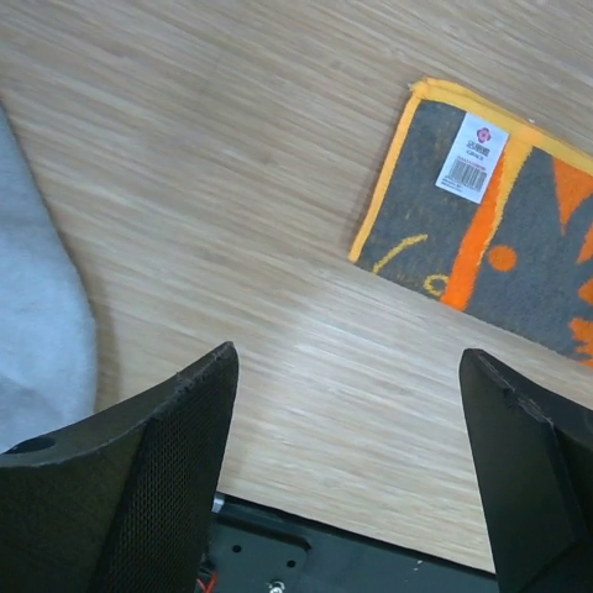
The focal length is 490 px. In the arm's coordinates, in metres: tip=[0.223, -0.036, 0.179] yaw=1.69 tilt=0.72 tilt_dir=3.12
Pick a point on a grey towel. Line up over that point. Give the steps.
Grey towel: at (32, 351)
Spot straight below the gripper: (324, 285)
Offset right in the picture: about -0.171 m
Offset up in the picture: about -0.033 m
Picture right, in the arm's axes = (cos(yaw), sin(yaw)) = (cos(1.69), sin(1.69)) = (-0.119, 0.993)
Picture up, in the arm's axes = (-sin(yaw), cos(yaw)) = (-0.993, -0.119)
Move = offset right * picture right + offset up * picture up = -0.171 * (-0.119, 0.993) + (-0.033) * (-0.993, -0.119) = (0.053, -0.166) m
Target = tip + move = (0.223, -0.036) + (0.053, -0.166) = (0.276, -0.202) m
Distance to move = sqrt(0.053^2 + (-0.166)^2) = 0.174 m
Lined up before the move (within 0.02 m)? 0.174 >= 0.02, so no
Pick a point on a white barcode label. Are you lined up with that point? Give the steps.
White barcode label: at (479, 142)
Spot straight below the gripper: (324, 285)
Offset right in the picture: about 0.097 m
Offset up in the picture: about 0.089 m
Picture right, in the arm's axes = (cos(yaw), sin(yaw)) = (cos(1.69), sin(1.69)) = (-0.119, 0.993)
Picture up, in the arm's axes = (-sin(yaw), cos(yaw)) = (-0.993, -0.119)
Move = offset right * picture right + offset up * picture up = 0.097 * (-0.119, 0.993) + 0.089 * (-0.993, -0.119) = (-0.100, 0.086) m
Target = tip + move = (0.223, -0.036) + (-0.100, 0.086) = (0.123, 0.050) m
Distance to move = sqrt((-0.100)^2 + 0.086^2) = 0.132 m
Lined up (within 0.02 m)? 0.132 >= 0.02, so no
